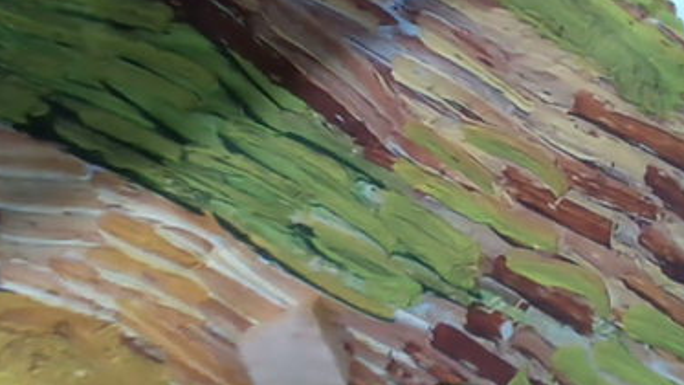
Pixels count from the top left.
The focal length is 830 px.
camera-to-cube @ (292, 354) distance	296 millimetres
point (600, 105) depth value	319 millimetres
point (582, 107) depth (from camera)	319 millimetres
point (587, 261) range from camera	322 millimetres
